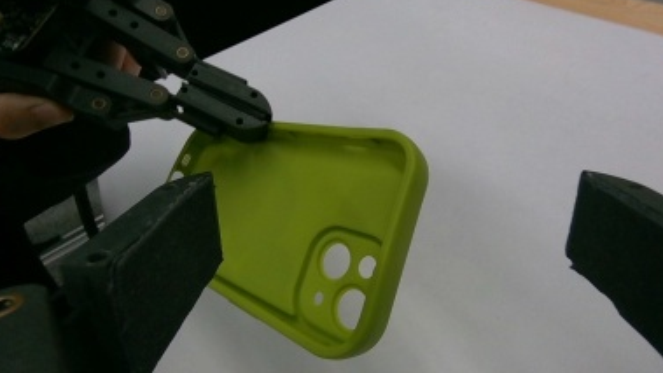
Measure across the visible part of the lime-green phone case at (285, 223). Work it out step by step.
Real span: about 7.5 cm
Edges: (259, 318), (314, 126)
Span in pixels = sqrt((314 - 259)^2 + (318 - 126)^2) = 200 px
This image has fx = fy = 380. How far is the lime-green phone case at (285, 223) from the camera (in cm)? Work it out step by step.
Depth = focal length * real span / span in pixels = 380 * 7.5 / 200 = 14.2 cm
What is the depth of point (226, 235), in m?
0.173
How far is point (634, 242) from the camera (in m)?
0.078
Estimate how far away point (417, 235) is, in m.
0.252
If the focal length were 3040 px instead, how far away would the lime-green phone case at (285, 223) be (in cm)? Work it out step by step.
Depth = focal length * real span / span in pixels = 3040 * 7.5 / 200 = 114.0 cm
